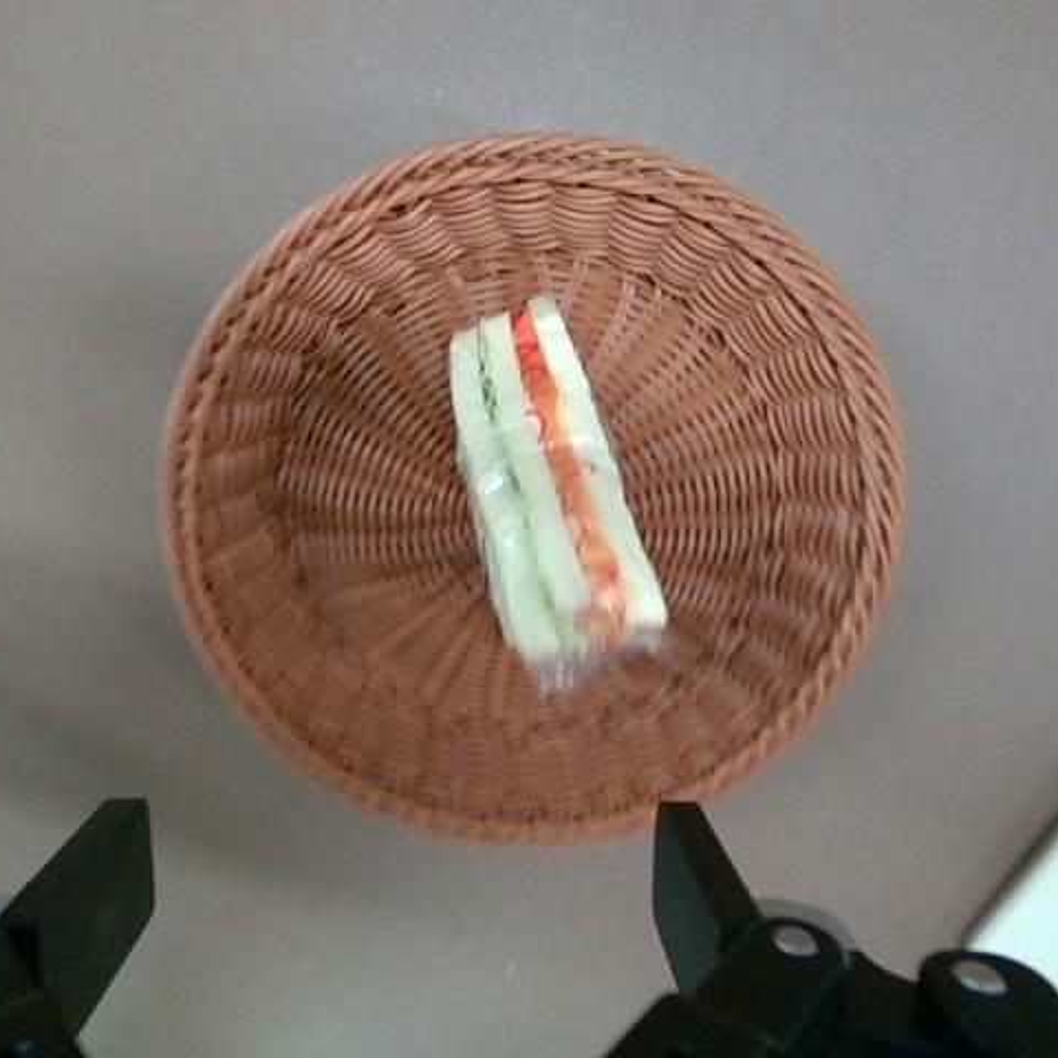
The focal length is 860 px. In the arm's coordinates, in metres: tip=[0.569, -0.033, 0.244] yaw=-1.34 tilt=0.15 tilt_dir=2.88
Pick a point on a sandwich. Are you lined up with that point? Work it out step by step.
Sandwich: at (554, 490)
Going straight down, the gripper lands at: (477, 511)
Offset right in the picture ≈ 0.030 m
Offset up in the picture ≈ 0.029 m
Picture right, in the arm's axes = (cos(yaw), sin(yaw)) = (cos(-1.34), sin(-1.34)) = (0.229, -0.973)
Picture up, in the arm's axes = (-sin(yaw), cos(yaw)) = (0.973, 0.229)
Move = offset right × picture right + offset up × picture up = 0.030 × (0.229, -0.973) + 0.029 × (0.973, 0.229) = (0.035, -0.023) m
Target = tip + move = (0.569, -0.033) + (0.035, -0.023) = (0.604, -0.056) m
Length of the move = √(0.035² + (-0.023)²) = 0.042 m
Lined up (within 0.02 m)? 0.042 ≥ 0.02, so no
